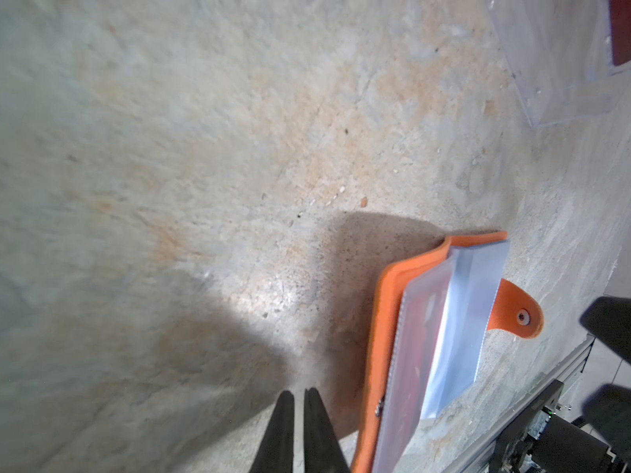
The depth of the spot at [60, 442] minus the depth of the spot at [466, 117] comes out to -0.072 m.
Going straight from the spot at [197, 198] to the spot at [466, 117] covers 0.125 m.
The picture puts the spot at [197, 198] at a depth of 0.067 m.
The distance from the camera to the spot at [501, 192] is 0.169 m.
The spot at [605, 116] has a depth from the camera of 0.251 m.
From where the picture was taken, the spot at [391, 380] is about 0.090 m away.
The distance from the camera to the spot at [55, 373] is 0.055 m.
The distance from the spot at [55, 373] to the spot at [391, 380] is 0.094 m.
